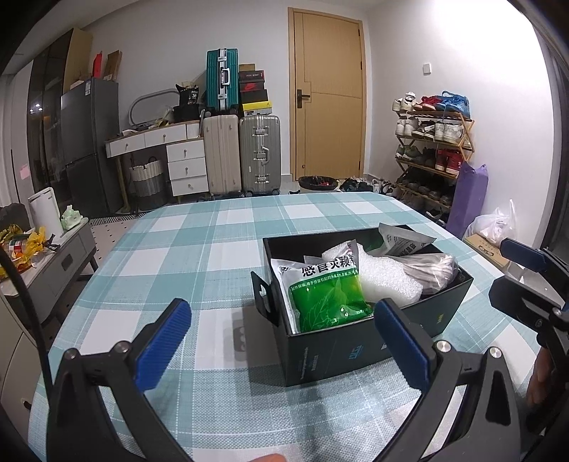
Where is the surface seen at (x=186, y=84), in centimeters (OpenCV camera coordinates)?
(-88.4, -139.1, 149.9)

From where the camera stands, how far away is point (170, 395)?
0.411ft

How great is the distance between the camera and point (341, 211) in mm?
475

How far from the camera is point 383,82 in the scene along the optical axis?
5.835ft

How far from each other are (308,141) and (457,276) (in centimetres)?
236.1

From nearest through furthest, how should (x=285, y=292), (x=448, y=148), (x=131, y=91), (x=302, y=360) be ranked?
(x=302, y=360), (x=285, y=292), (x=448, y=148), (x=131, y=91)

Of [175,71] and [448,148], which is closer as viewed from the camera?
[448,148]

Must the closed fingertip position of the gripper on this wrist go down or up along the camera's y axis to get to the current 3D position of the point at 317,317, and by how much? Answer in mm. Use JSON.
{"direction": "down", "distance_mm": 20}

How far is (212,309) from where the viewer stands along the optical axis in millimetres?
222

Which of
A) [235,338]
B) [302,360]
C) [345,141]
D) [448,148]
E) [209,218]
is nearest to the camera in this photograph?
[302,360]

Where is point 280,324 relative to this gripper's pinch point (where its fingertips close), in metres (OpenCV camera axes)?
(-0.001, 0.022, 0.003)

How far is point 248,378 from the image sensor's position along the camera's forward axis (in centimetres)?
15.1

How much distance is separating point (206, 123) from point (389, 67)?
196.5cm

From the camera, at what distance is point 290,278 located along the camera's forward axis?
15.7 cm

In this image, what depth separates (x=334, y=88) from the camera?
1985 mm

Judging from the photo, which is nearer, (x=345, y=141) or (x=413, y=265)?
(x=413, y=265)

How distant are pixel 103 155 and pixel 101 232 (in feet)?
2.382

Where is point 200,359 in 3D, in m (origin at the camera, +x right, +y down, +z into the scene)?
(-0.074, 0.110, 0.163)

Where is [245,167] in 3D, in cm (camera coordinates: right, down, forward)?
(-32.5, -59.3, 179.4)

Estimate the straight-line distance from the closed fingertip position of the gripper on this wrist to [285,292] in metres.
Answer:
0.020

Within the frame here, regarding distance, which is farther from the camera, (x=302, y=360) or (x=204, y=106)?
(x=204, y=106)

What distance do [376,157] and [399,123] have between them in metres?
0.900

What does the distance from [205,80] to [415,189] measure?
6.728 feet

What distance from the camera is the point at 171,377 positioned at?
14.1 centimetres

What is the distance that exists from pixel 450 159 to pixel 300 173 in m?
1.642

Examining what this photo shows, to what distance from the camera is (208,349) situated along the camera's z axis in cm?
17.4

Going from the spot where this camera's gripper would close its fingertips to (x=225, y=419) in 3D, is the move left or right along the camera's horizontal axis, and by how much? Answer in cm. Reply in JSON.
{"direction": "left", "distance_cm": 4.2}
